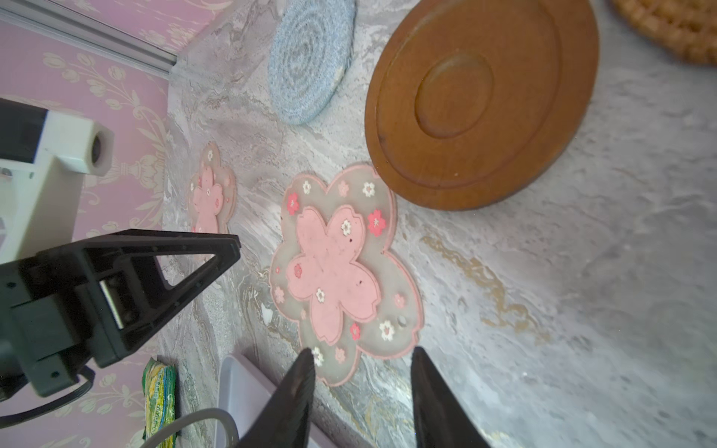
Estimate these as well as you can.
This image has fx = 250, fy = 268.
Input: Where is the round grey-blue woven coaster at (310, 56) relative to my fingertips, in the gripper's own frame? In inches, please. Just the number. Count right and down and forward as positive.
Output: -1.5, -4.1, +6.8
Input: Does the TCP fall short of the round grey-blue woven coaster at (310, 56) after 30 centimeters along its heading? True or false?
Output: false
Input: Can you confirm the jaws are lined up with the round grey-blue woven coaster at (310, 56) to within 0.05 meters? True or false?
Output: false
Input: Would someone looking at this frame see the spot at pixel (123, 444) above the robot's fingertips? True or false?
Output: false
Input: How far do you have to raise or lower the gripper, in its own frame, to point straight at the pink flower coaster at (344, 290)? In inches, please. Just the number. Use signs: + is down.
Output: +1.5
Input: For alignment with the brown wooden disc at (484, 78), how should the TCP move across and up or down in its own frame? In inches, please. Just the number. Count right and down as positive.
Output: +2.4, -3.5
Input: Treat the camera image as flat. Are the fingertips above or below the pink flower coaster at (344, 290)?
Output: below
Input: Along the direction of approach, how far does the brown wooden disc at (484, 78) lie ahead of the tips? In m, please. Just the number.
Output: 0.073
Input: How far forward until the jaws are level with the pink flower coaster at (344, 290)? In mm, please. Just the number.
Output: 80
